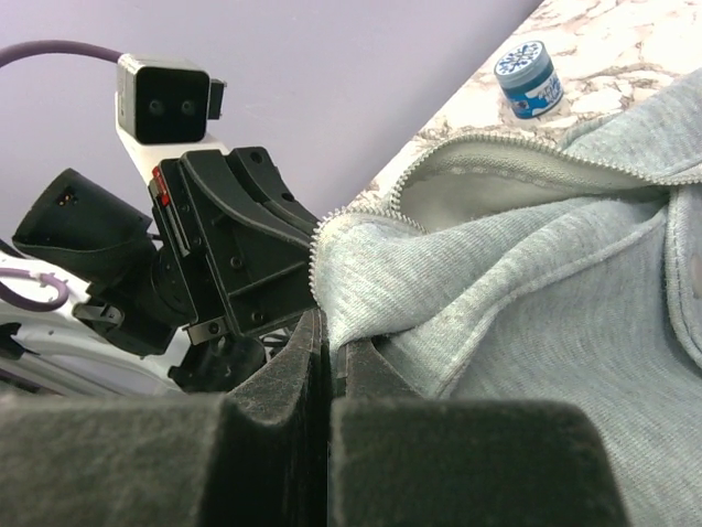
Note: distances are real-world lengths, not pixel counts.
| point x=439, y=323–point x=216, y=279 distance | 14.0 centimetres |
| point x=19, y=124 camera range | 53.5 centimetres |
| nearer the camera, point x=442, y=109 or point x=79, y=463 | point x=79, y=463 |
